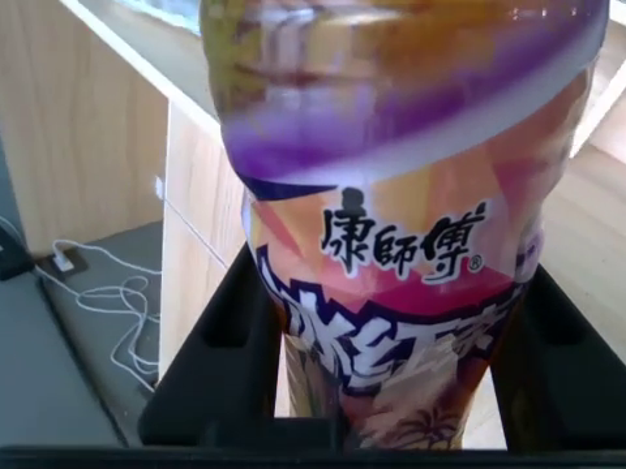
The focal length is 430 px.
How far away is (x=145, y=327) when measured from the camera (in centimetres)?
142.5

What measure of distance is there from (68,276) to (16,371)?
355 mm

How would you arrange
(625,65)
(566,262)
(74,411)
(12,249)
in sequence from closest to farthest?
(566,262)
(625,65)
(74,411)
(12,249)

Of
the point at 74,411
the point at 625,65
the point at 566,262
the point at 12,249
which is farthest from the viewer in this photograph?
the point at 12,249

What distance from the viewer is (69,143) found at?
1334 millimetres

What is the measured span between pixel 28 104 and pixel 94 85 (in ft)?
0.57

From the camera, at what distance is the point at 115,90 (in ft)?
4.32

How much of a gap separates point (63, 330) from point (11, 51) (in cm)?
78.3

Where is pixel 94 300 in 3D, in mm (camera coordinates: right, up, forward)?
(-711, -216, 1467)

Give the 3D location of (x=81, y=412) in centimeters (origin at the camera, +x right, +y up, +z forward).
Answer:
(-61.7, -47.8, 120.1)

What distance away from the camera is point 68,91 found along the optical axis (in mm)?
1240

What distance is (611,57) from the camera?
0.53 meters

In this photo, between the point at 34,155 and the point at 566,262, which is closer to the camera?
the point at 566,262

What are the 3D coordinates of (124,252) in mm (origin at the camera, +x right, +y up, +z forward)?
(-684, -64, 1630)

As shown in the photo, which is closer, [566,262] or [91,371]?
[566,262]

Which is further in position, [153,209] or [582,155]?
[153,209]

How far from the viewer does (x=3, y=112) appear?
117.8cm

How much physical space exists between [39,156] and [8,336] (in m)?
0.53

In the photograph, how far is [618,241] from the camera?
422mm

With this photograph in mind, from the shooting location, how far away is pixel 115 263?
5.209ft

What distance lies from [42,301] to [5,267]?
16.5 centimetres

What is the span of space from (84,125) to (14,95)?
18.5 cm

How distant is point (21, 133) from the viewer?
1240 millimetres
